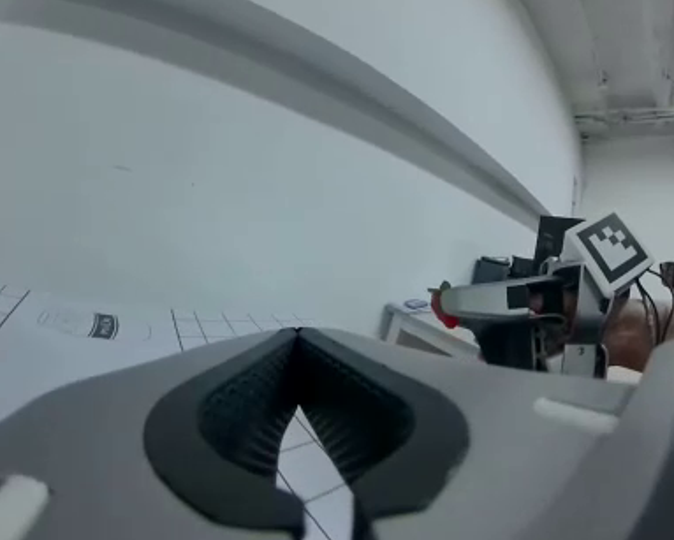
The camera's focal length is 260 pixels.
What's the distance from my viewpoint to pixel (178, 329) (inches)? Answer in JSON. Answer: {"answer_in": 18.5}
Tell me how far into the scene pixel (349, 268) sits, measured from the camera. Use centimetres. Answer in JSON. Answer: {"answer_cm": 93.1}
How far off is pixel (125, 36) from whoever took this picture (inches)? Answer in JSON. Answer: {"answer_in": 13.4}
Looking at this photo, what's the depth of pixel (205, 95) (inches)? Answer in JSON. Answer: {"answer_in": 19.8}
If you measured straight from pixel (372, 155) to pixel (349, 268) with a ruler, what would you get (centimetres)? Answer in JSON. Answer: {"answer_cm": 40.1}
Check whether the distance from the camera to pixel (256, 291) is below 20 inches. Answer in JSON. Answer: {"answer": false}
